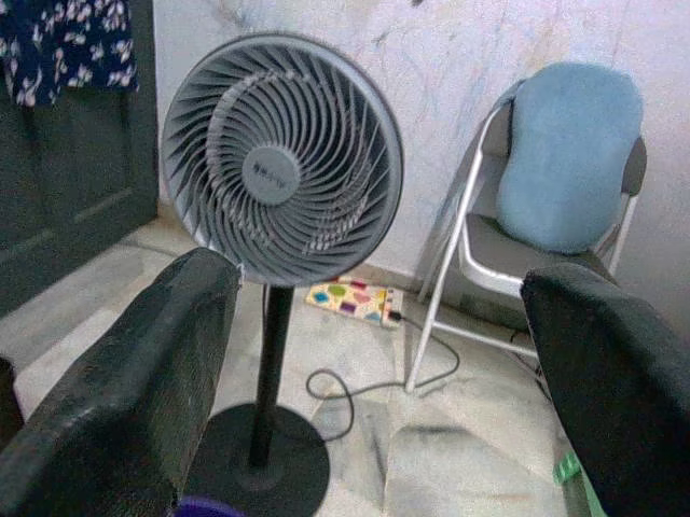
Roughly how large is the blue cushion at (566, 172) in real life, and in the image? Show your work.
True size ≈ 43.7 cm
Opposite edges: (553, 251), (585, 64)
Size in pixels = √((585 − 553)² + (251 − 64)²) = 190 px
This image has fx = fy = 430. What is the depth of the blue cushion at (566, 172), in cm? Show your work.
Distance = focal length × true size ÷ size in pixels = 430 × 43.7 ÷ 190 = 98.9 cm
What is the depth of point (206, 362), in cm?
7.8
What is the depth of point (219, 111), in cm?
44.2
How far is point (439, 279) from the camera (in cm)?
106.7
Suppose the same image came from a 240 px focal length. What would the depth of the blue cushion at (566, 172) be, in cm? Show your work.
Distance = focal length × true size ÷ size in pixels = 240 × 43.7 ÷ 190 = 55.2 cm
